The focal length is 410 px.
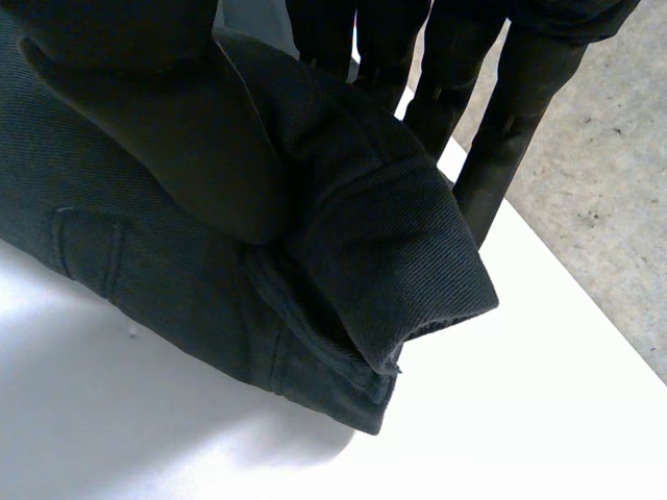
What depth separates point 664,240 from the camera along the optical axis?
1.789 feet

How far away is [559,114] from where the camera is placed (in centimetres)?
60.1

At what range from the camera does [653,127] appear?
534mm

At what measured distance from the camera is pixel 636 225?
1.848 feet

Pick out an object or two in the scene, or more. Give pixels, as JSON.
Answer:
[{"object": "garment", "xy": [397, 260]}]

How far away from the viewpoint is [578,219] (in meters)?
0.61

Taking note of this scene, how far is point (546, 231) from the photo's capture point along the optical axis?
0.64 m

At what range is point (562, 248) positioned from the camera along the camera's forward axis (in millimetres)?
626

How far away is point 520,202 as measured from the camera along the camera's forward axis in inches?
25.77
